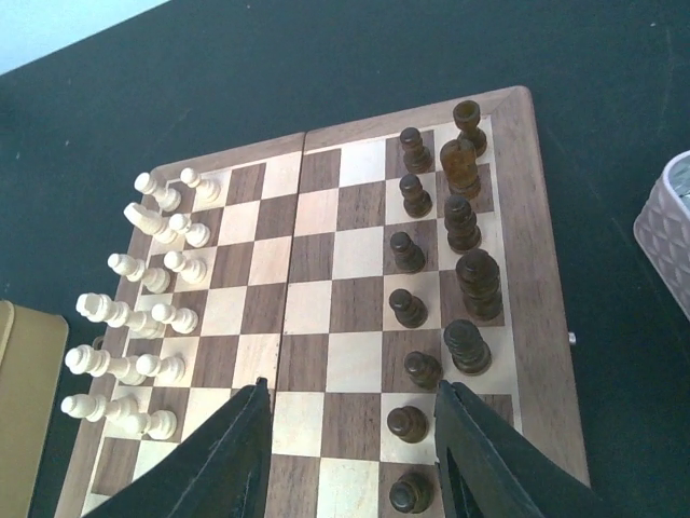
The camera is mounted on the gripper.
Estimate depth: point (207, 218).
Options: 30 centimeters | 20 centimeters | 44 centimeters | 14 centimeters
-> 30 centimeters
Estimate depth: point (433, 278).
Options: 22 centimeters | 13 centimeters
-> 22 centimeters
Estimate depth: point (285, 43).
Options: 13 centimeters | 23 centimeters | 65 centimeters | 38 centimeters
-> 38 centimeters
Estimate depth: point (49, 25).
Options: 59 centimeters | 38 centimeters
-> 59 centimeters
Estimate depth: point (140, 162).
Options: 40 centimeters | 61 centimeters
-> 40 centimeters
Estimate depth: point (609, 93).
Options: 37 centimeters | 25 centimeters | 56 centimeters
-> 25 centimeters
